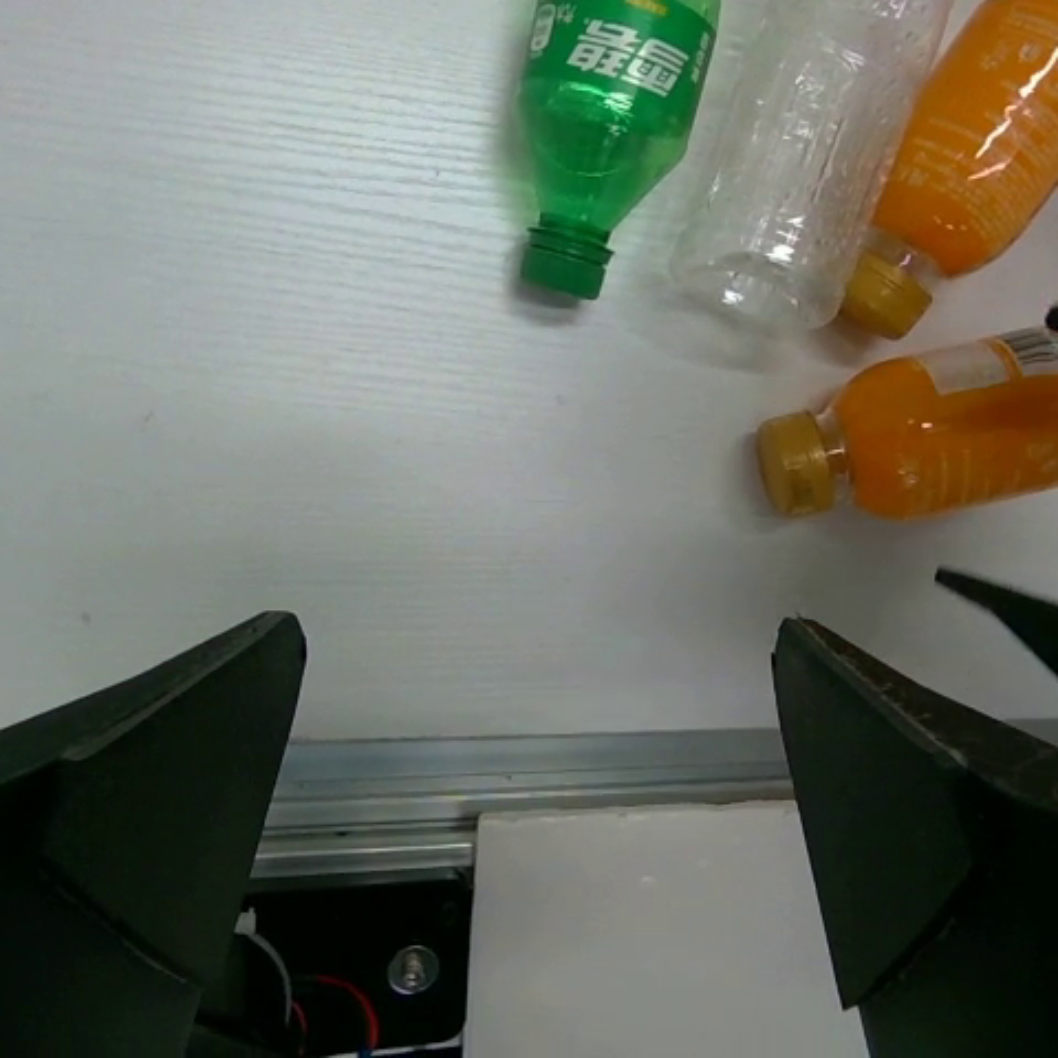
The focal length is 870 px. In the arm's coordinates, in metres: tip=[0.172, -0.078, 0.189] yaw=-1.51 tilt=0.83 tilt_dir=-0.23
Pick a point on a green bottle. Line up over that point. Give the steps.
Green bottle: at (613, 76)
Spot straight below the gripper: (410, 535)
Offset right in the picture ≈ 0.058 m
Offset up in the picture ≈ 0.148 m
Picture right, in the arm's axes = (cos(yaw), sin(yaw)) = (cos(-1.51), sin(-1.51)) = (0.061, -0.998)
Picture up, in the arm's axes = (-sin(yaw), cos(yaw)) = (0.998, 0.061)
Move = offset right × picture right + offset up × picture up = 0.058 × (0.061, -0.998) + 0.148 × (0.998, 0.061) = (0.151, -0.049) m
Target = tip + move = (0.172, -0.078) + (0.151, -0.049) = (0.323, -0.127) m
Length of the move = √(0.151² + (-0.049)²) = 0.159 m
Lined up before moving (within 0.02 m)? 0.159 ≥ 0.02, so no
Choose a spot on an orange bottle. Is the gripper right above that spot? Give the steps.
Orange bottle: at (986, 419)
Spot straight below the gripper: (410, 535)
Offset right in the picture ≈ 0.195 m
Offset up in the picture ≈ 0.042 m
Picture right, in the arm's axes = (cos(yaw), sin(yaw)) = (cos(-1.51), sin(-1.51)) = (0.061, -0.998)
Picture up, in the arm's axes = (-sin(yaw), cos(yaw)) = (0.998, 0.061)
Move = offset right × picture right + offset up × picture up = 0.195 × (0.061, -0.998) + 0.042 × (0.998, 0.061) = (0.054, -0.192) m
Target = tip + move = (0.172, -0.078) + (0.054, -0.192) = (0.226, -0.270) m
Length of the move = √(0.054² + (-0.192)²) = 0.199 m
Lined up (within 0.02 m)? 0.199 ≥ 0.02, so no
